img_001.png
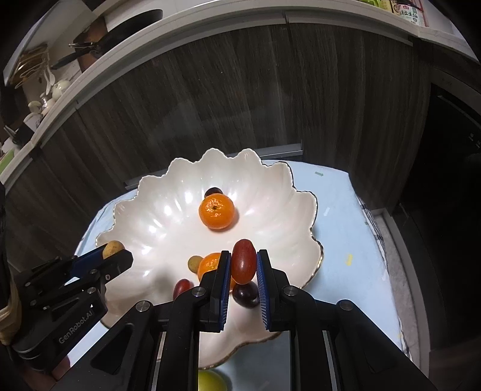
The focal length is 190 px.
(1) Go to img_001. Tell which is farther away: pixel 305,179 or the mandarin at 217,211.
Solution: pixel 305,179
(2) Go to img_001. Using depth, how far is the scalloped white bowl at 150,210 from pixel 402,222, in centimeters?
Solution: 80.7 centimetres
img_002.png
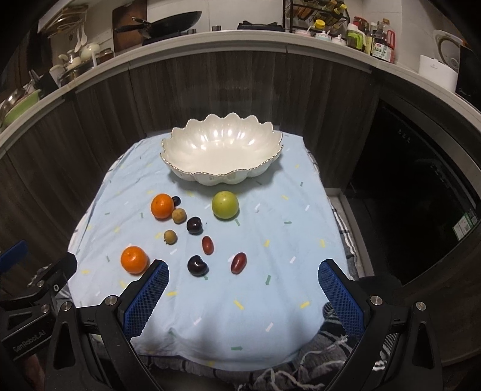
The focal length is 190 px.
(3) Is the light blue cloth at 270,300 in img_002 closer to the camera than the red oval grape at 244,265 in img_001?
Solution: no
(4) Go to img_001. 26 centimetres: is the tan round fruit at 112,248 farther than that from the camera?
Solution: no
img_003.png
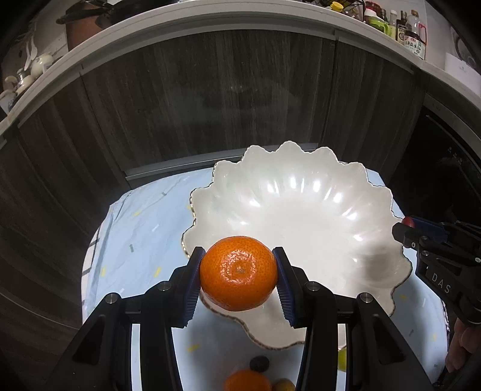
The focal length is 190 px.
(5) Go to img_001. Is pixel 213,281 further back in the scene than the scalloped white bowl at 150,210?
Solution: no
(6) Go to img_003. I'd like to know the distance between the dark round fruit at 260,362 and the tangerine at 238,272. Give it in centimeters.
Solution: 14.6 centimetres
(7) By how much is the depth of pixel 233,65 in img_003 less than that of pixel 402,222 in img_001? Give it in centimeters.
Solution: 21.4 centimetres
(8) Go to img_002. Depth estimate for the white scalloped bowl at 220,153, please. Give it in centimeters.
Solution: 46.7 centimetres
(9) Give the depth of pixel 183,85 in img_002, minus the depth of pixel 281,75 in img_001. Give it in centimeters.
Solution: 23.1 centimetres
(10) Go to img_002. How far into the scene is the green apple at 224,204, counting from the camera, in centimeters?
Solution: 31.0 centimetres
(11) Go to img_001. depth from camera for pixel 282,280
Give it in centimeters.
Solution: 8.8 centimetres
